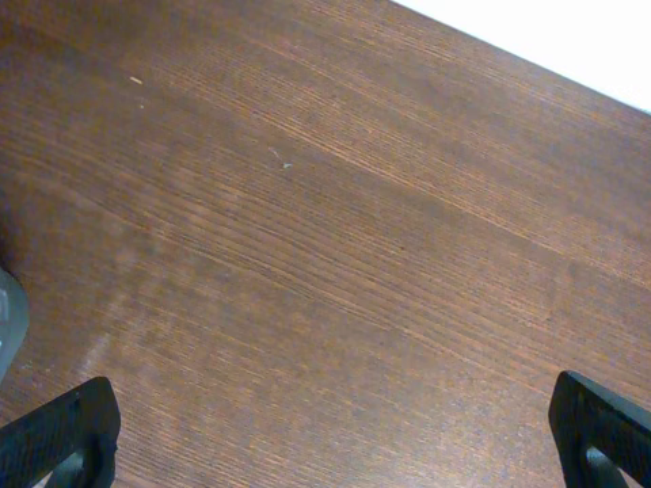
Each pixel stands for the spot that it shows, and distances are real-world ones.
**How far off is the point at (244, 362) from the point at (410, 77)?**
about 250 mm

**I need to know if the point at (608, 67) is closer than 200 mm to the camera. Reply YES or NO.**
NO

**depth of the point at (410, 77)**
about 349 mm

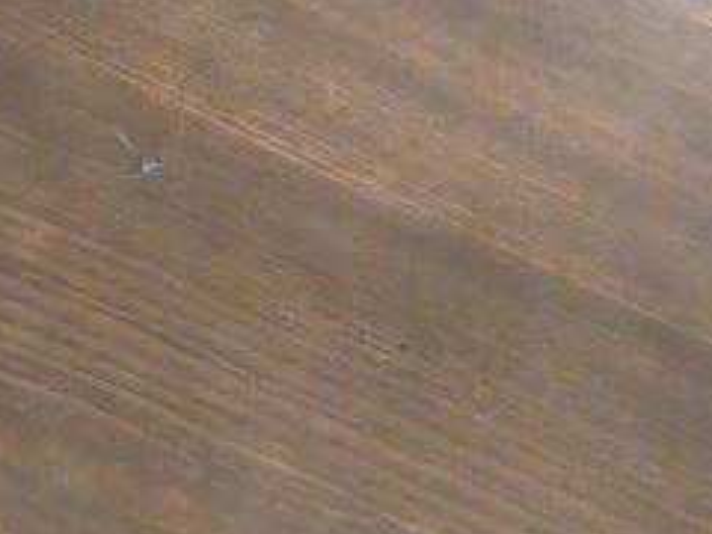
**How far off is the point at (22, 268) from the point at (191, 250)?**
about 55 mm

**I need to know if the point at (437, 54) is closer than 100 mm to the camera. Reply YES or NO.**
NO

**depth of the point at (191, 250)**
about 318 mm

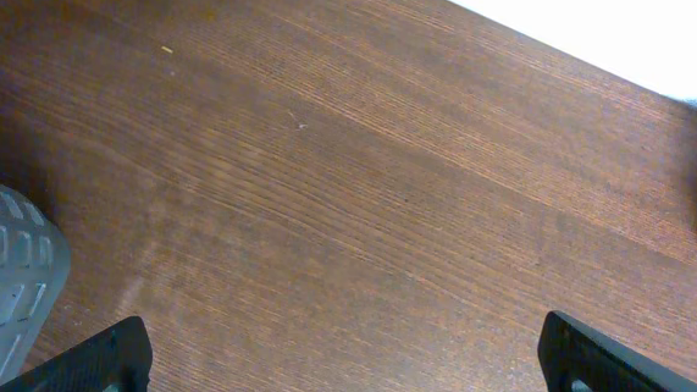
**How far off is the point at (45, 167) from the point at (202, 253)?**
about 134 mm

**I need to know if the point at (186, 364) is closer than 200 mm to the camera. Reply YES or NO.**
NO

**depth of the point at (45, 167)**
about 295 mm

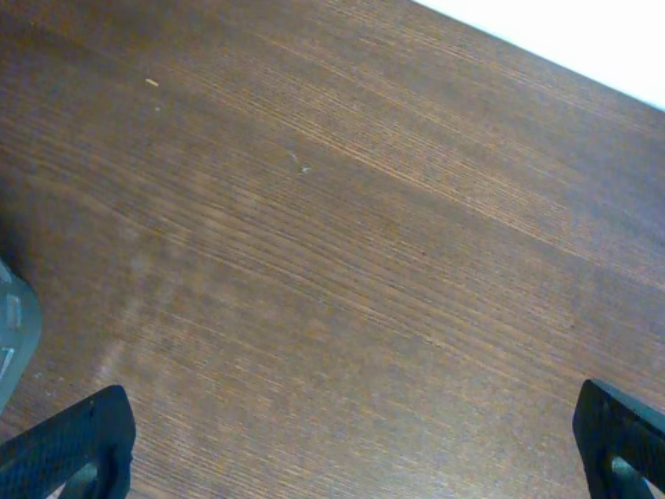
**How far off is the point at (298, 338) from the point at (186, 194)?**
about 126 mm

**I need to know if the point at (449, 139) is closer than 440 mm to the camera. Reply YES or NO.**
YES

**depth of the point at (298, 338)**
about 302 mm

